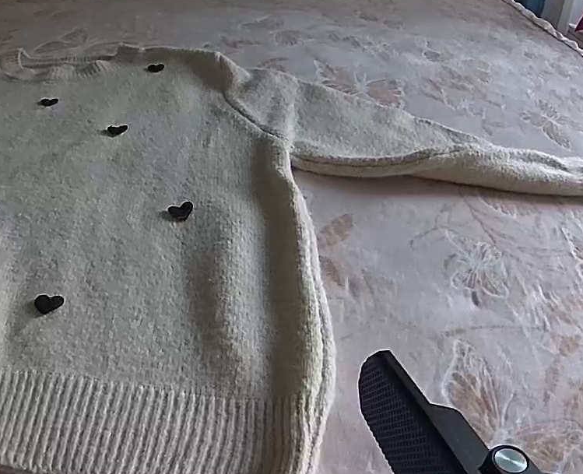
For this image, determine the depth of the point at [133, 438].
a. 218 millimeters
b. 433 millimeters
a. 218 millimeters

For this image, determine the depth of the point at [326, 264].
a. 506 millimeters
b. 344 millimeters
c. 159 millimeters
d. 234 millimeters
b. 344 millimeters

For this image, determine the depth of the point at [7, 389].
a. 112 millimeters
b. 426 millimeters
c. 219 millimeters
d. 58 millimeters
c. 219 millimeters

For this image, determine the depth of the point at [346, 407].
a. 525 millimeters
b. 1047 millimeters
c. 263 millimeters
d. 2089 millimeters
c. 263 millimeters

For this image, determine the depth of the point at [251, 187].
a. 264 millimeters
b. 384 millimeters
b. 384 millimeters

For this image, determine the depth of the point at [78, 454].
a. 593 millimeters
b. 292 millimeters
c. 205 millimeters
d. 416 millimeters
c. 205 millimeters

